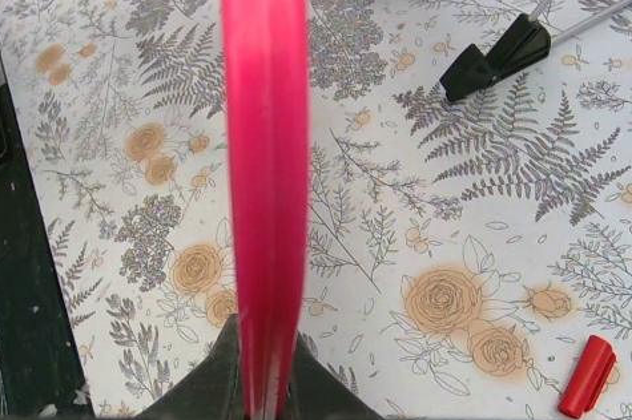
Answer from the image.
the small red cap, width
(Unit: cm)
1.5 cm

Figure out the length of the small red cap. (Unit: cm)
4.2 cm

